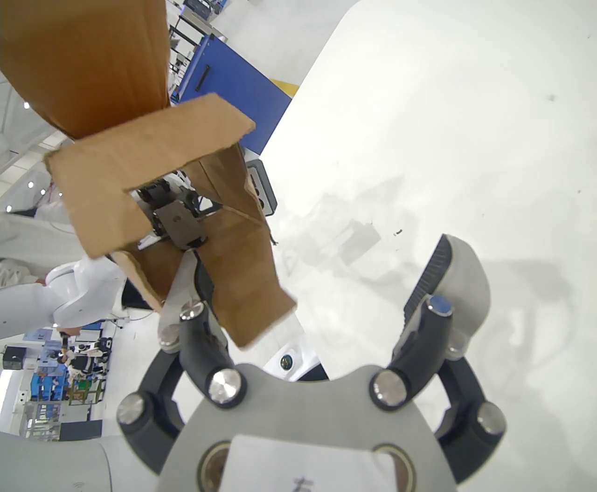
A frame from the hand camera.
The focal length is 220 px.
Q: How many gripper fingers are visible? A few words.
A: Two fingers
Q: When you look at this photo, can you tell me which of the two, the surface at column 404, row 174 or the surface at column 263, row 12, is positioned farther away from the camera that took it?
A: the surface at column 263, row 12
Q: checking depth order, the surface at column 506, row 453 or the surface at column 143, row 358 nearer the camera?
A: the surface at column 506, row 453
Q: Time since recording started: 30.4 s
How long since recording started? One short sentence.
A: It has been 30.4 s since recording started.
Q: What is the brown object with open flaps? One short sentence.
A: It is a cardboard box.
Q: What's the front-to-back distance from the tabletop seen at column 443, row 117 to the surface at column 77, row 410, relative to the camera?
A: 138.7 inches
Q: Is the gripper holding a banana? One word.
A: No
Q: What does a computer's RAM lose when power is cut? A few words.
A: Its stored data
